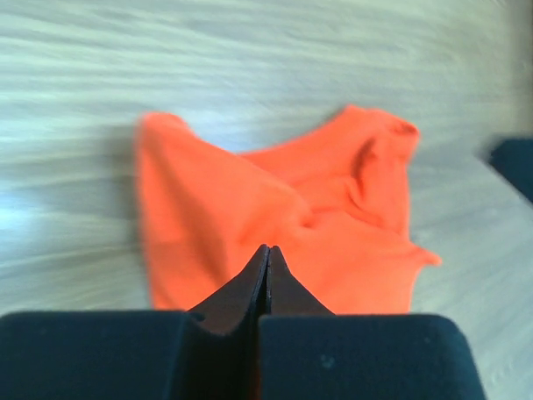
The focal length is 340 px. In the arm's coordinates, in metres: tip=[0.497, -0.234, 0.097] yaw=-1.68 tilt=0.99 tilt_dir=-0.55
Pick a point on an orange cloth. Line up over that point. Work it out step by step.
Orange cloth: at (324, 195)
Spot straight below the gripper: (227, 244)
Gap right in the image ≈ 0.084 m
Gap up in the image ≈ 0.028 m
Image right, in the arm's axes = (cos(yaw), sin(yaw)) = (cos(-1.68), sin(-1.68)) = (-0.109, -0.994)
Image up, in the arm's axes = (-sin(yaw), cos(yaw)) = (0.994, -0.109)
Move = gap right · image right + gap up · image up = 0.084 · (-0.109, -0.994) + 0.028 · (0.994, -0.109) = (0.019, -0.087) m
New position = tip + move = (0.497, -0.234) + (0.019, -0.087) = (0.516, -0.321) m
Distance to move = √(0.019² + (-0.087)²) = 0.089 m
Lined up before the move (within 0.02 m)? 0.089 ≥ 0.02, so no
